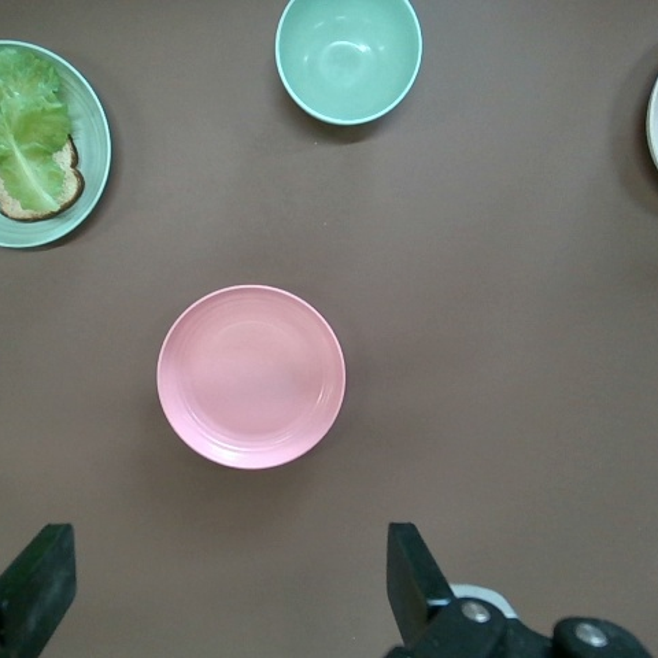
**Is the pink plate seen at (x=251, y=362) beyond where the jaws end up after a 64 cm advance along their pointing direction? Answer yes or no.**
No

